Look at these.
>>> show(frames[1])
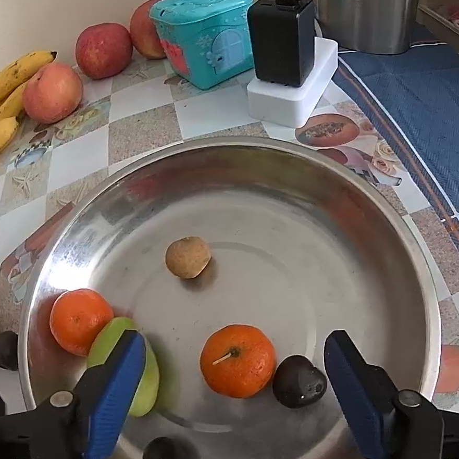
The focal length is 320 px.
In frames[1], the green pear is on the left.
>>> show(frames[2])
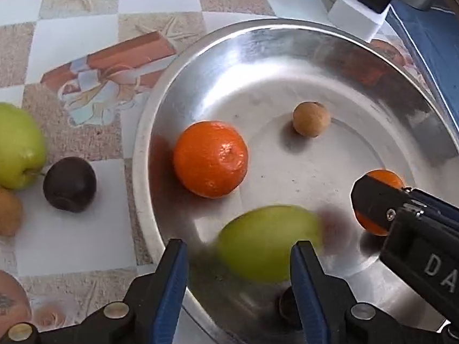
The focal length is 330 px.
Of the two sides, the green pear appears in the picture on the left.
